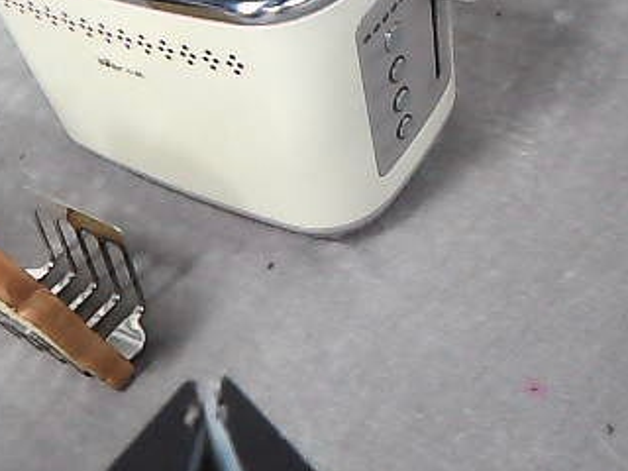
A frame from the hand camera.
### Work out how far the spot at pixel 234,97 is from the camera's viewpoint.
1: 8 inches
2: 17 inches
2

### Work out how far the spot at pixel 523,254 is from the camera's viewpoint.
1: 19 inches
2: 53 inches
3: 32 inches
1

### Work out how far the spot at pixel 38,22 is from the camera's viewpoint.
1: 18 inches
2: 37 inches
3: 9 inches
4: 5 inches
1

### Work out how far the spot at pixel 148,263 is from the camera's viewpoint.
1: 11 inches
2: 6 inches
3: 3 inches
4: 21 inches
4

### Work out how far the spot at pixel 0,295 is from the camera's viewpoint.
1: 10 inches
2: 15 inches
2

